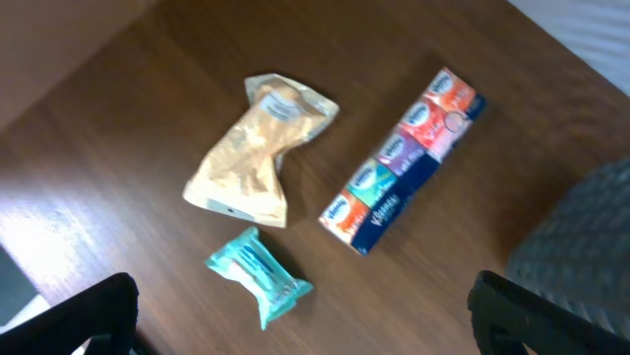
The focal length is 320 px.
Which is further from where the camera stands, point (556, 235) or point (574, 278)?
point (556, 235)

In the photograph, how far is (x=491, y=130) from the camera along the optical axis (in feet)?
1.537

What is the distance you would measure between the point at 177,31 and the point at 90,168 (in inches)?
9.86

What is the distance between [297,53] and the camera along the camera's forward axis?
0.497 meters

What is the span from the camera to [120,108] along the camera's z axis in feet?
1.590

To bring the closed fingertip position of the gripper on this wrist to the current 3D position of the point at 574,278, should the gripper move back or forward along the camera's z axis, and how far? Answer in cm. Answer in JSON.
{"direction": "forward", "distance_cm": 18.7}

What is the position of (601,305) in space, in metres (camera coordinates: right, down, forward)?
(0.223, 0.098, 0.246)

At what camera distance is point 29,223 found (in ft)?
1.491

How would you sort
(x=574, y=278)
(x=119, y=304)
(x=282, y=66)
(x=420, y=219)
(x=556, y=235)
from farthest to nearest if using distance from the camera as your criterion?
(x=282, y=66) > (x=420, y=219) > (x=556, y=235) > (x=574, y=278) > (x=119, y=304)

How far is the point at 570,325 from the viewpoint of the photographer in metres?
0.062

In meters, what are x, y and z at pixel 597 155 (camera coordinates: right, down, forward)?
(0.409, -0.033, 0.459)

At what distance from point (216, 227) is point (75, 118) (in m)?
0.279

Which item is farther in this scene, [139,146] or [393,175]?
[139,146]

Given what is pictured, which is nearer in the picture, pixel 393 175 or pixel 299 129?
pixel 393 175

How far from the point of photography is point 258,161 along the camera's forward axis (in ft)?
1.453

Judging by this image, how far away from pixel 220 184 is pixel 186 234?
9.0 centimetres

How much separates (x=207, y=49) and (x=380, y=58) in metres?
0.271

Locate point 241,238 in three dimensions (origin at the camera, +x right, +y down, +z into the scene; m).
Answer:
(-0.099, 0.080, 0.427)

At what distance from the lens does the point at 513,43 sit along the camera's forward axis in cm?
49.3

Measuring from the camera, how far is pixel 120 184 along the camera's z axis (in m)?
0.463

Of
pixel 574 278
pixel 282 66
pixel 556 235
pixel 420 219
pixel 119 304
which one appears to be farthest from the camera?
pixel 282 66

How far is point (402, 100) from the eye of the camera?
48.0 centimetres

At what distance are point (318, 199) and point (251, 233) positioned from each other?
0.103 m

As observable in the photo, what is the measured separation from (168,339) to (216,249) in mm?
131

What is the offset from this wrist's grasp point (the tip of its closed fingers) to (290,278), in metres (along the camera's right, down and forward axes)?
(-0.031, 0.095, 0.315)

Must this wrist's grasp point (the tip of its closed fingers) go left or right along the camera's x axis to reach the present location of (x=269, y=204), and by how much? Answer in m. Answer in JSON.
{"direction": "left", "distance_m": 0.061}

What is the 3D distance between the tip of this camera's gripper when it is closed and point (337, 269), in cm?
35.5
